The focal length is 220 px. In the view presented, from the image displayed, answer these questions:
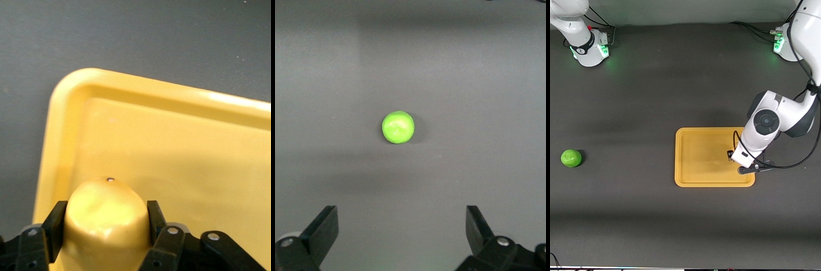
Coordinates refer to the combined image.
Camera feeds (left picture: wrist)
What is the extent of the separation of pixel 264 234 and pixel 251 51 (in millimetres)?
204

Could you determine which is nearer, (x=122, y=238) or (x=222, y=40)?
(x=122, y=238)

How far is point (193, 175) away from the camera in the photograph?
0.237m

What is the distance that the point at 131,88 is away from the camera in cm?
20.5

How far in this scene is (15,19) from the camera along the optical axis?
20.9cm

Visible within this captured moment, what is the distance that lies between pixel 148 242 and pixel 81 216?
46mm

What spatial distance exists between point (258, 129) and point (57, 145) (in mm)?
207

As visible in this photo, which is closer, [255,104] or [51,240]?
[51,240]

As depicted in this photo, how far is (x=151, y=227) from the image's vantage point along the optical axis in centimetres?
13.8

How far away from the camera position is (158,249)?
0.093 metres

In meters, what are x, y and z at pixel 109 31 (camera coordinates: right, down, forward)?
(-0.027, -0.105, 0.219)

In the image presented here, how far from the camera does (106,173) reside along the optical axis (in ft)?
0.756

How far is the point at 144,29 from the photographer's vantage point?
22.3 cm

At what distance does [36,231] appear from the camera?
0.360ft

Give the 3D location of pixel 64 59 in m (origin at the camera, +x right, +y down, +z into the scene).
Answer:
(-0.073, -0.077, 0.218)

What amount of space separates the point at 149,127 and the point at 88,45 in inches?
4.10

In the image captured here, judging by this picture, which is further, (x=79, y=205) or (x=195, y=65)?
(x=195, y=65)

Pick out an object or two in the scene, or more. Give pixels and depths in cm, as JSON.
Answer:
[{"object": "pale yellow potato", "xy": [104, 217], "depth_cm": 13.1}]
